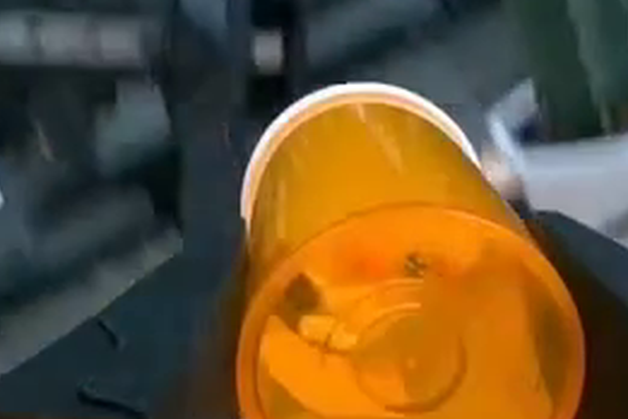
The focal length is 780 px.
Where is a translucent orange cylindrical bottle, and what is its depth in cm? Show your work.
Pixel: (412, 345)
Opposite edges: (249, 304), (573, 304)
Size in pixels = 573 − 249 = 324 px
Real size ≈ 3.6 cm
Distance = focal length × real size ÷ size in pixels = 780 × 3.6 ÷ 324 = 8.7 cm
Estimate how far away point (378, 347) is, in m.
0.091
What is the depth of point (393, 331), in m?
0.091
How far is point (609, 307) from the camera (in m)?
0.079
